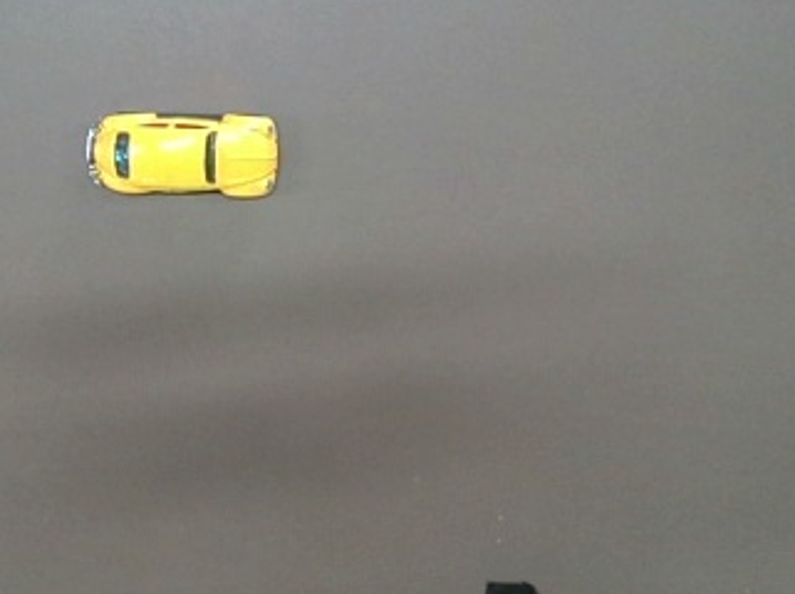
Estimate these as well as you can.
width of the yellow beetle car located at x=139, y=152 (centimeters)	4
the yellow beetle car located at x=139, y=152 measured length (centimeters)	11
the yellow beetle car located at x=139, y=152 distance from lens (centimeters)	54
